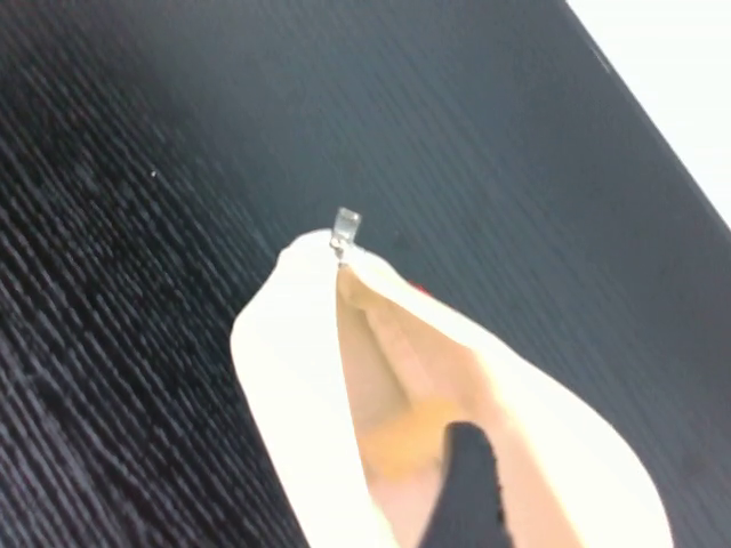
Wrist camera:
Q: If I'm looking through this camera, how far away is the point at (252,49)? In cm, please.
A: 31.0
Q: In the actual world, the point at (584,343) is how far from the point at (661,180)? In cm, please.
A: 9.0
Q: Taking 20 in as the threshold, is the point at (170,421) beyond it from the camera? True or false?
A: False
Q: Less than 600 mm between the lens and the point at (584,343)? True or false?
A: True
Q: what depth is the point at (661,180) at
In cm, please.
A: 33.4
